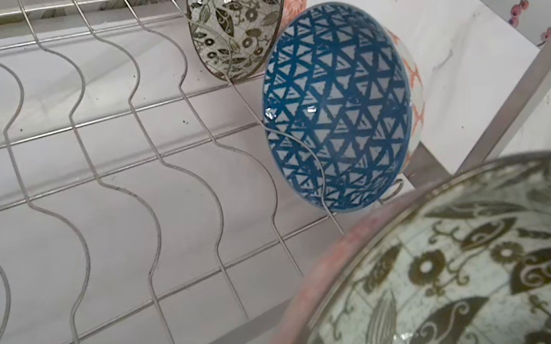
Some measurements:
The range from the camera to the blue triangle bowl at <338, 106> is 28.7 centimetres.
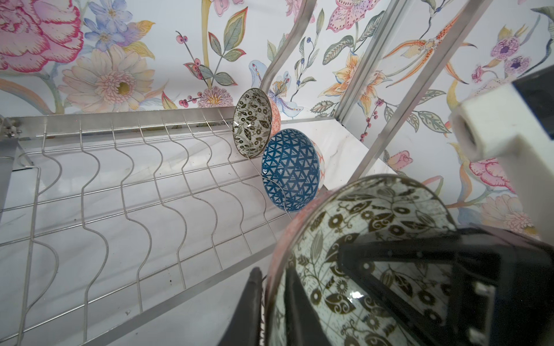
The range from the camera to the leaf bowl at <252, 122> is 40.9 centimetres.
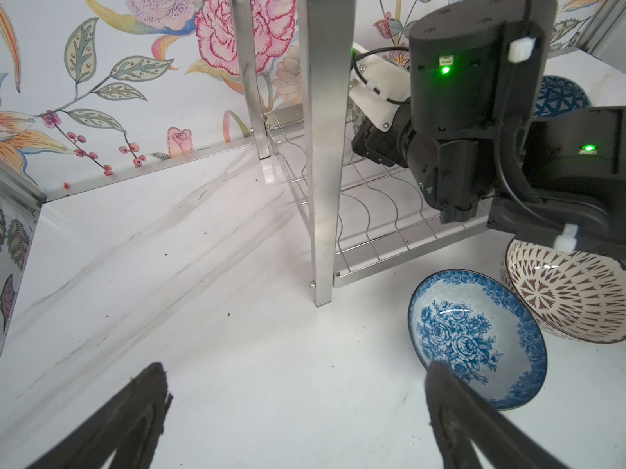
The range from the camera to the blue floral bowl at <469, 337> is 30.0 centimetres.
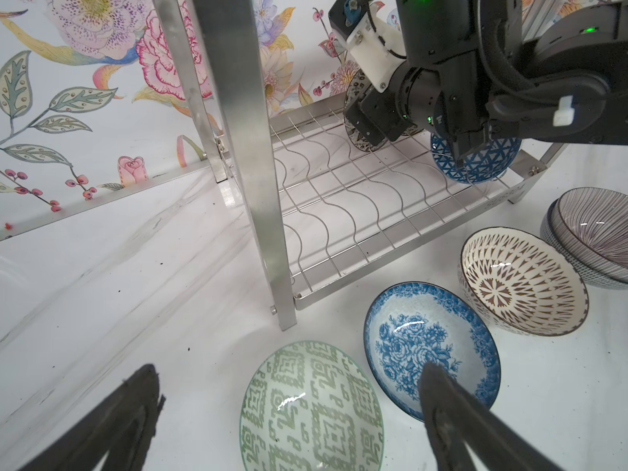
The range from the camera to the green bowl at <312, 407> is 27.2 centimetres.
